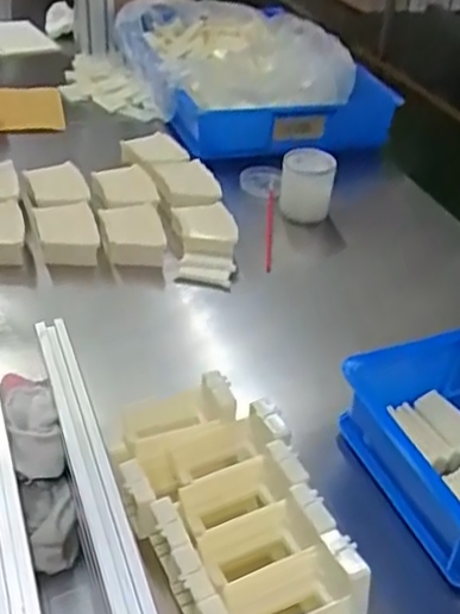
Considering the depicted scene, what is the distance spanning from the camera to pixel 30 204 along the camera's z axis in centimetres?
116.7

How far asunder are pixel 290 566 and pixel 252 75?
990 millimetres

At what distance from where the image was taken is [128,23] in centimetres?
175.0

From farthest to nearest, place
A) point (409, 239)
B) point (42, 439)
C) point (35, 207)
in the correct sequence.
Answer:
point (409, 239)
point (35, 207)
point (42, 439)

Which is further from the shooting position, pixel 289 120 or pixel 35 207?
pixel 289 120

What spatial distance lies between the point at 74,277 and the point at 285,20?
34.14 inches

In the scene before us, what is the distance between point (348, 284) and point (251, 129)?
0.955m

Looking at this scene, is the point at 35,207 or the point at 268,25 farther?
the point at 268,25

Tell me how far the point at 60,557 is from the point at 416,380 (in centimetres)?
42.3

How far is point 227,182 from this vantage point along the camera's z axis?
131.4cm

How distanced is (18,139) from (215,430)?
973 millimetres

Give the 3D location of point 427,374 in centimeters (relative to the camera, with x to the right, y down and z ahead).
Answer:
(22.2, 7.6, 80.3)

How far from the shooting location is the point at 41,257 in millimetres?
1073

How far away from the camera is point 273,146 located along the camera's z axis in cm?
137.8

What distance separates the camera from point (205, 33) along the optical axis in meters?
1.734

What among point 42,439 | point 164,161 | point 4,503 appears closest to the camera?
point 42,439

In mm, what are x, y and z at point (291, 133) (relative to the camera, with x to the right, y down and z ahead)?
(116, -323, 1360)

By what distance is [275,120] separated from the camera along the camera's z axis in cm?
131.8

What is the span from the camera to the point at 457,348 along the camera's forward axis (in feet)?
2.635

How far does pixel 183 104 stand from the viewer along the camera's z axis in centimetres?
141.2

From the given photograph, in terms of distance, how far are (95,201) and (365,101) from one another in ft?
1.847

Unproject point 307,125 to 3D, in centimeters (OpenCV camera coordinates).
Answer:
(14.5, -33.8, 135.8)
